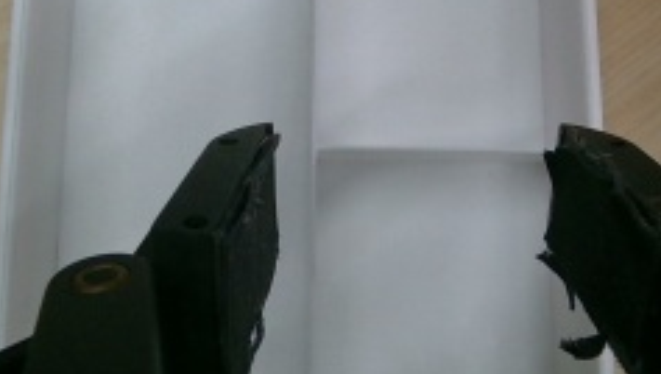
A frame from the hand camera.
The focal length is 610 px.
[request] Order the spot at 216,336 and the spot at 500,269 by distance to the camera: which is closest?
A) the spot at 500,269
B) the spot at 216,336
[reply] B)
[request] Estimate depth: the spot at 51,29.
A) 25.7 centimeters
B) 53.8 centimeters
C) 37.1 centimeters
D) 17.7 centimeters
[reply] D)
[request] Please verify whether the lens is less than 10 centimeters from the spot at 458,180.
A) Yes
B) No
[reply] B)
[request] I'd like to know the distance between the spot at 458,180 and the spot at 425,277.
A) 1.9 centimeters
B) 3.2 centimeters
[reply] B)
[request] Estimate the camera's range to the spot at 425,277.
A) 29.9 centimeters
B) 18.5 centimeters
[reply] B)
